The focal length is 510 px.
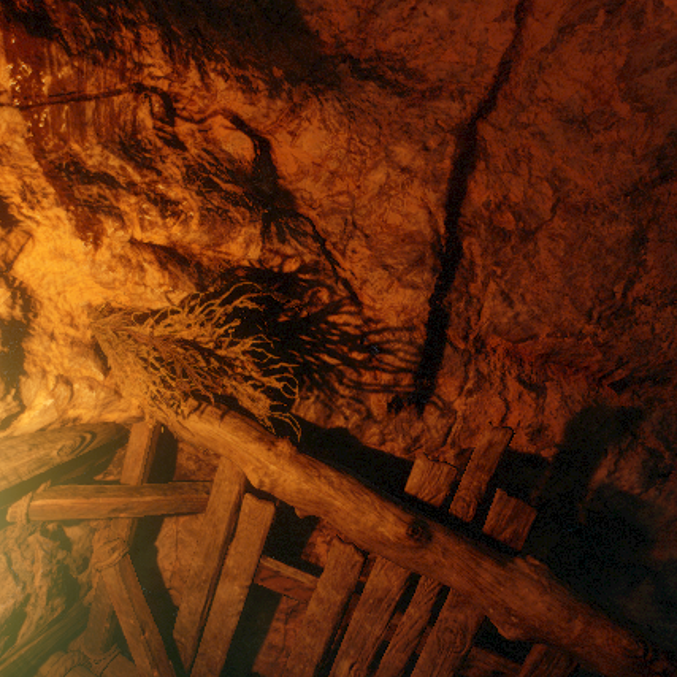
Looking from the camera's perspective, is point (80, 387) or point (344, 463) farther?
point (344, 463)

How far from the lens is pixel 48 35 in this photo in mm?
2328

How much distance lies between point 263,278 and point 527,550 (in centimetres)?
276

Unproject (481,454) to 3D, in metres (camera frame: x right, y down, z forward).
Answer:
(0.83, 0.68, 3.07)

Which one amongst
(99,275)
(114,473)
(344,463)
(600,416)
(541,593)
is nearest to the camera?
(541,593)

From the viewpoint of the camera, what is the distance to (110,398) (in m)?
3.37

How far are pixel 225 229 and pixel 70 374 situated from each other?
1374 mm

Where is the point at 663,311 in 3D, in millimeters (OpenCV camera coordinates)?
(1950, -168, 3183)

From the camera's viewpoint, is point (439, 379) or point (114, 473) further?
point (114, 473)

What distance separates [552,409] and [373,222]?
1.70 m

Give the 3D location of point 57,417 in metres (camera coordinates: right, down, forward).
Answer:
(-1.84, 0.51, 3.22)

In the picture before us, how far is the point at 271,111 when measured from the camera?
10.1 ft

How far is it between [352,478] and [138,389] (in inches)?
57.4

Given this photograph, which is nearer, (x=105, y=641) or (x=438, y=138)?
(x=438, y=138)

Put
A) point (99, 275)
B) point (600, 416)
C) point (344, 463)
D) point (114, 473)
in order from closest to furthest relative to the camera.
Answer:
point (99, 275), point (600, 416), point (344, 463), point (114, 473)

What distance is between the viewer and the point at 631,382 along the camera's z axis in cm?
344

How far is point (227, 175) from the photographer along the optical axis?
325 centimetres

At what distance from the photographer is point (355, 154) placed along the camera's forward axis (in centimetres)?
323

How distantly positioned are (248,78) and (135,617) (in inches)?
154

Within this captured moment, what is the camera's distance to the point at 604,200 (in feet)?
10.3

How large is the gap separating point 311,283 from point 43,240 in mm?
1609

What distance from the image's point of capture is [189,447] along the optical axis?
4144 millimetres

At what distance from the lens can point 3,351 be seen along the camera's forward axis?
9.39 ft
